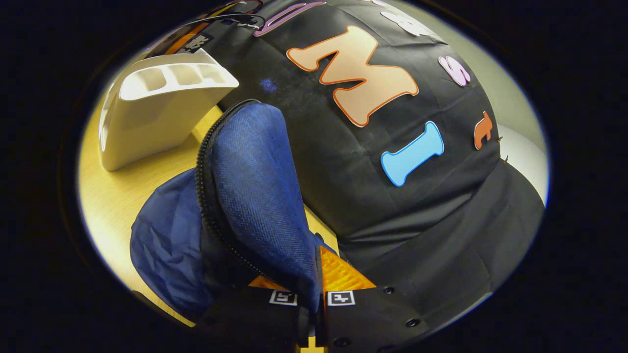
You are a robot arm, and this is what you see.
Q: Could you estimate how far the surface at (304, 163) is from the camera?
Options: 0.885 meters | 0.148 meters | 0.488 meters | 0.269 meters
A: 0.488 meters
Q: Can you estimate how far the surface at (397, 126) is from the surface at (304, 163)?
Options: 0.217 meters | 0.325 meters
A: 0.325 meters
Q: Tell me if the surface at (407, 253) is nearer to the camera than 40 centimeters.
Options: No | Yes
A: No
